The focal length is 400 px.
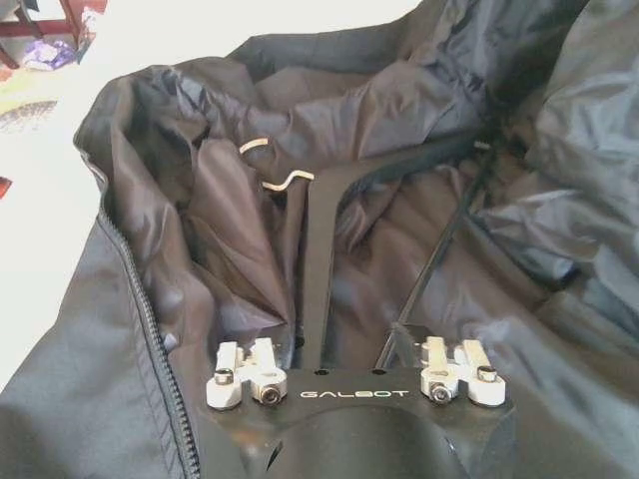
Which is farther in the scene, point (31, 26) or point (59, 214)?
point (31, 26)

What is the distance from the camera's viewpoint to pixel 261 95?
0.532 metres

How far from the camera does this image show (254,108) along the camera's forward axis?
1.564 feet

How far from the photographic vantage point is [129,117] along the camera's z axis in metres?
0.403

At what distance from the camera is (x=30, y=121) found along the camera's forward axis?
1.889m

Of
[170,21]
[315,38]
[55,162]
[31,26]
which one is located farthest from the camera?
[31,26]

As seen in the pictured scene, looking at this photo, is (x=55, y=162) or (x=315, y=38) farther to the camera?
(x=315, y=38)

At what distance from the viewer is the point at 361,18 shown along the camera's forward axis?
0.857m

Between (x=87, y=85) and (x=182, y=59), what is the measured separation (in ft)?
0.501

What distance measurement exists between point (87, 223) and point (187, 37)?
0.556 meters

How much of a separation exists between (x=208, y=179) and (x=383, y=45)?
349mm

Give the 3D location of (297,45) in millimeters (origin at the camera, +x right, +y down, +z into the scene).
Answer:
(-35, -291, 572)

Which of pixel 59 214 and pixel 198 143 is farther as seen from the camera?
pixel 198 143

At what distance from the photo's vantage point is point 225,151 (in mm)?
405

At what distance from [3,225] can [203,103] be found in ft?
0.782

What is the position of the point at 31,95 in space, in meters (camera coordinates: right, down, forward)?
(-1.570, -0.811, 2.113)

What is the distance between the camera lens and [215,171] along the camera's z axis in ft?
1.283

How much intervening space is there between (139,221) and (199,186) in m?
0.070

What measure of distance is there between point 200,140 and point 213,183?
0.293 ft

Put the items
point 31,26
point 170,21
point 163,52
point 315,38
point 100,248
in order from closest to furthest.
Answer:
point 100,248 → point 315,38 → point 163,52 → point 170,21 → point 31,26

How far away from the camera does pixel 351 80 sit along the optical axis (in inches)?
22.19

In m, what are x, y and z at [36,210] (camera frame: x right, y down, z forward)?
(-0.270, -0.033, 0.370)

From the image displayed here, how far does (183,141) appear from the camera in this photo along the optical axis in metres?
0.440
